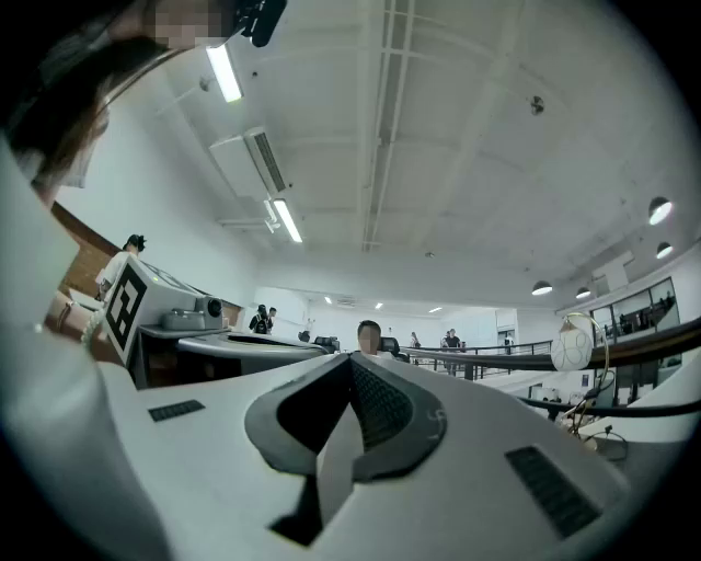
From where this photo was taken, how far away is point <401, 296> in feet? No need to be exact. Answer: 13 ft.
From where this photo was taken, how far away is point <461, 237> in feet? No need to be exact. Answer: 12 ft.
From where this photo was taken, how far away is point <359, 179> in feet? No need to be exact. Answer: 8 ft.
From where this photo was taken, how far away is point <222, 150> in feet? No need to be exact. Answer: 4 ft.
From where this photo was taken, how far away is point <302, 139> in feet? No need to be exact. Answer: 6 ft.
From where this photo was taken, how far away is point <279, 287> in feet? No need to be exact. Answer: 14 ft.
